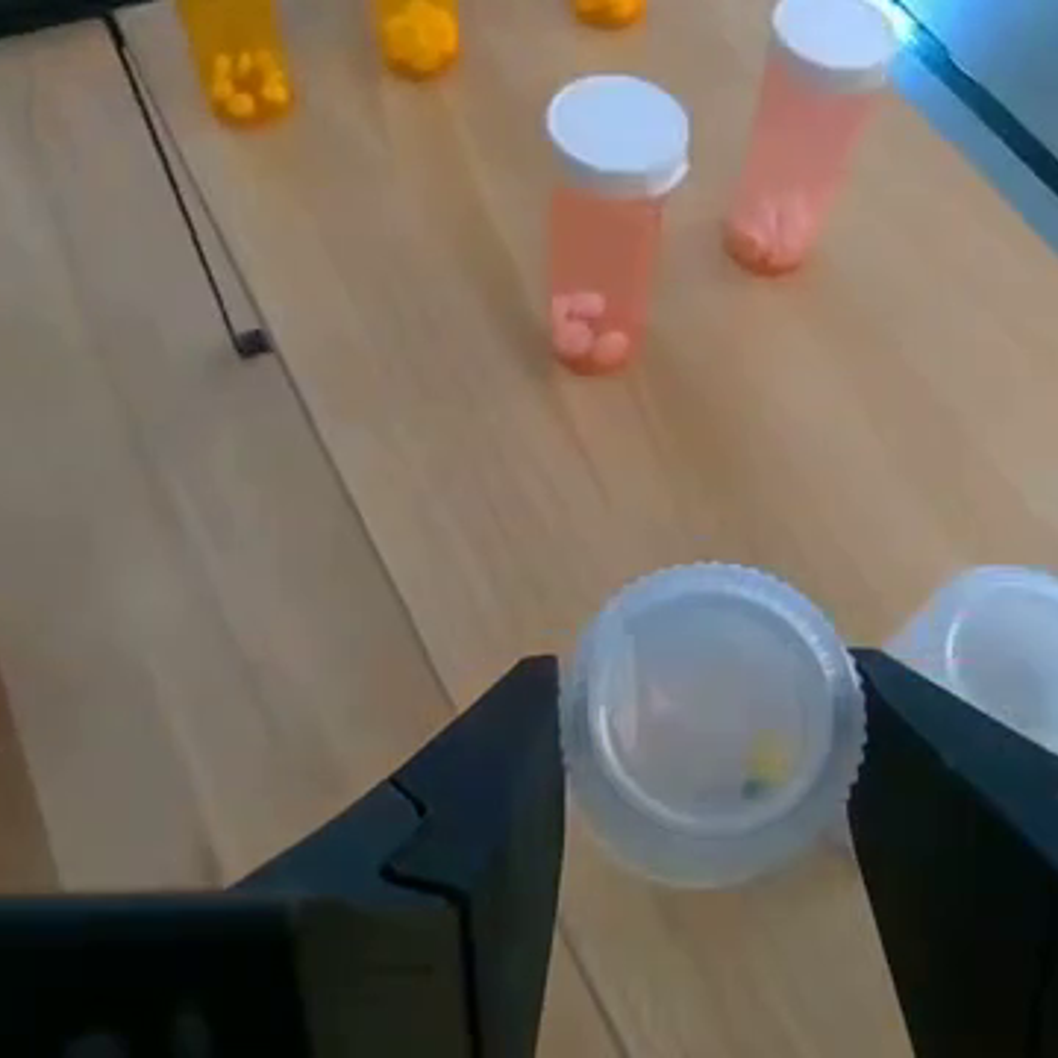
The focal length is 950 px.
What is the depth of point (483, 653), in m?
0.18
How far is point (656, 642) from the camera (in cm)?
9.9
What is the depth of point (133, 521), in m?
0.35
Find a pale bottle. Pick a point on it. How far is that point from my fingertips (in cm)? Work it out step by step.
Where the fingertips would meet: pixel (710, 694), depth ≈ 10.9 cm
Pale bottle: pixel (715, 721), depth ≈ 9.8 cm
Forward = object depth - fingertip depth = 9.8 - 10.9 = -1.1 cm
Right of the fingertips ≈ -0.1 cm
Down from the fingertips ≈ 0.1 cm
Straight-line distance = sqrt(forward^2 + right^2 + down^2) = sqrt((-1.1)^2 + (-0.1)^2 + 0.1^2) = 1.1 cm
